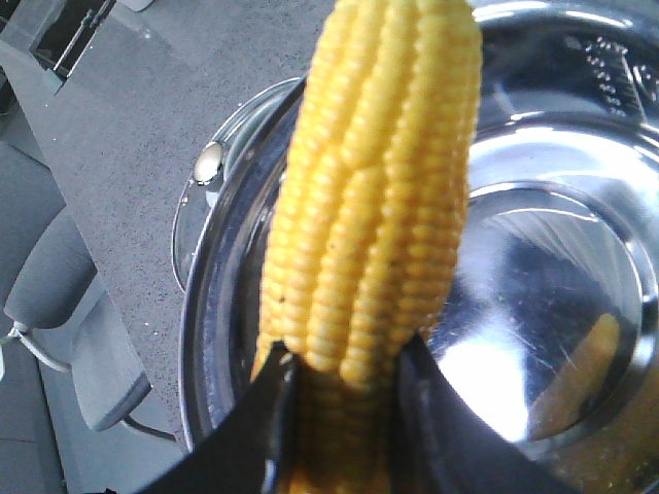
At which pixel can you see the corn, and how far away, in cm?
<370, 205>, 10 cm
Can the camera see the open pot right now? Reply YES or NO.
YES
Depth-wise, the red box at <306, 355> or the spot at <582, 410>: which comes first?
This image doesn't seem to have a red box in it.
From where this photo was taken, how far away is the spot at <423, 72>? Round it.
9 cm
